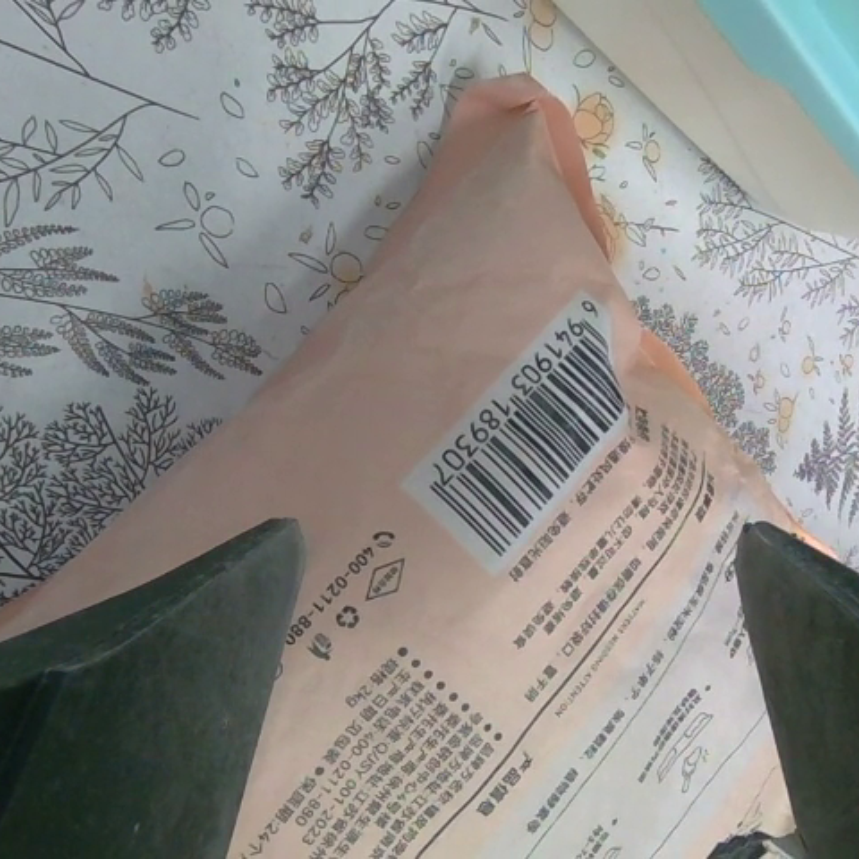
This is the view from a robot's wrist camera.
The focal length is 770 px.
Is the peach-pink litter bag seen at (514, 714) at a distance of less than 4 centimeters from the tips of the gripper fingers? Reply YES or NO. NO
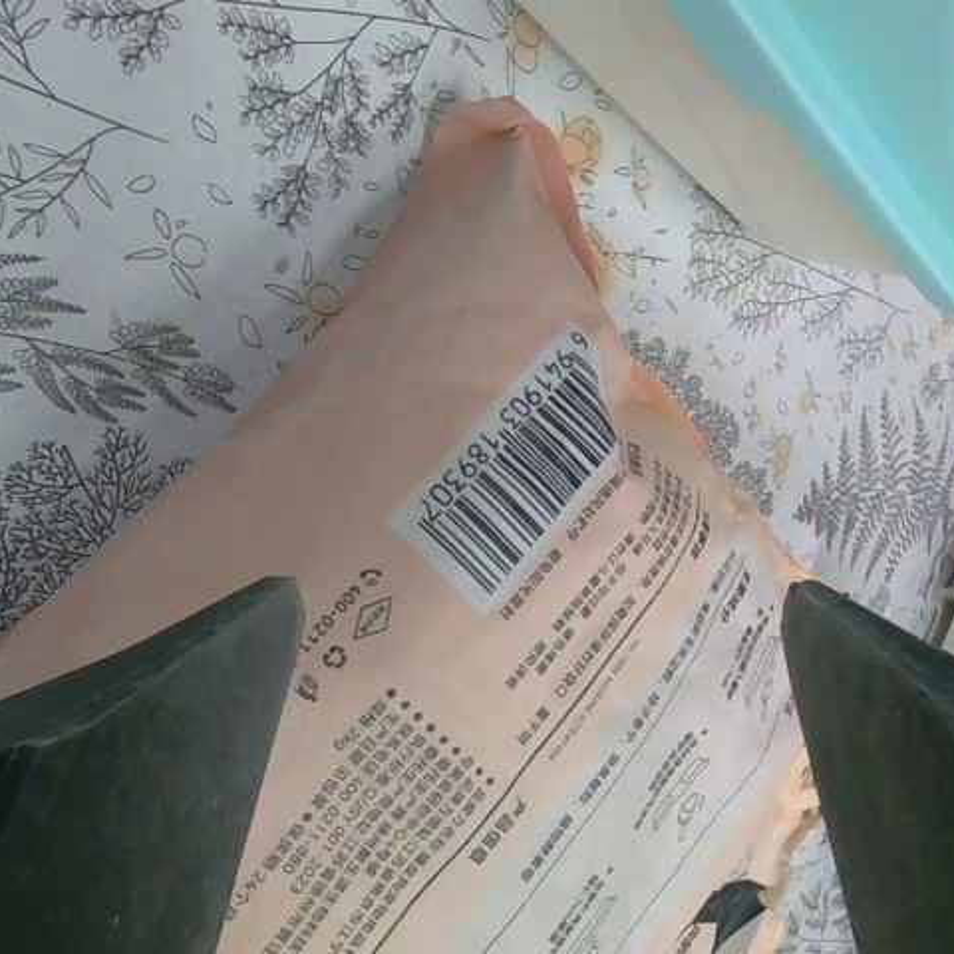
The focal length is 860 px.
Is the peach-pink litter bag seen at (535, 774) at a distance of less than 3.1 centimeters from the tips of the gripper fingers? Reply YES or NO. NO
